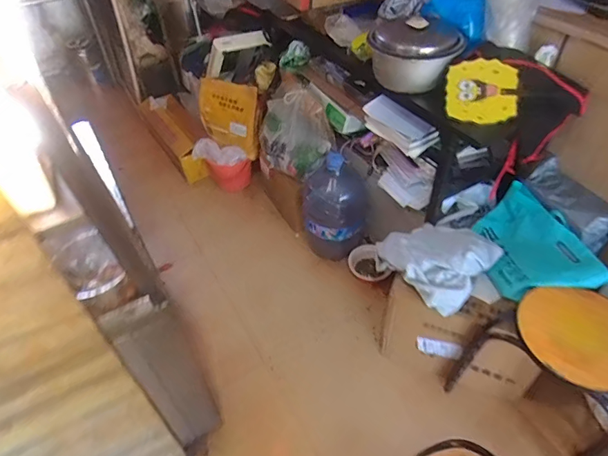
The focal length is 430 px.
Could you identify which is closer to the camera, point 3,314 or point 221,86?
point 3,314

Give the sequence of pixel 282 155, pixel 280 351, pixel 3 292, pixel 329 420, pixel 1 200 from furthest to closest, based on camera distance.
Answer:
1. pixel 282 155
2. pixel 280 351
3. pixel 329 420
4. pixel 3 292
5. pixel 1 200

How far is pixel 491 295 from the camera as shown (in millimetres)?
1168

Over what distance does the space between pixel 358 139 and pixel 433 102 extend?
0.419m

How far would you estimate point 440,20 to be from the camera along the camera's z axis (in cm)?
121.3

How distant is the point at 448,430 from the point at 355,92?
1.091 meters

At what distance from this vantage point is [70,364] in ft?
2.482

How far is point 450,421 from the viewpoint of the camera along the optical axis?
4.247ft

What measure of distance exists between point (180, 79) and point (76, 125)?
4.583ft

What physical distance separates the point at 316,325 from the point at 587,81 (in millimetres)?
1059

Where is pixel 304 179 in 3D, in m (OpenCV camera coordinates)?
(0.001, -0.185, 1.667)

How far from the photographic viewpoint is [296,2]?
1.414 metres

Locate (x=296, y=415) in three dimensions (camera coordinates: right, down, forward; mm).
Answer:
(-22, 562, 1296)

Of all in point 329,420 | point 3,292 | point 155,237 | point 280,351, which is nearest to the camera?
point 3,292

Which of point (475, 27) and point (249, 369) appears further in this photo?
point (249, 369)

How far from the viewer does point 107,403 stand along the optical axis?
0.892 metres

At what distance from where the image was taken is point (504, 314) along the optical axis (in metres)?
1.138

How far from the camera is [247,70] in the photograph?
1.961 meters

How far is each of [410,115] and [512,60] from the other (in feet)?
0.950

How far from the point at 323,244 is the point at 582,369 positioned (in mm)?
1025

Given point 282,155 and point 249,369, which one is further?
point 282,155

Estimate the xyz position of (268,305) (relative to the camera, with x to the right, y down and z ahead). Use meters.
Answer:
(-0.128, 0.280, 1.560)

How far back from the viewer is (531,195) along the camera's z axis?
48.35 inches
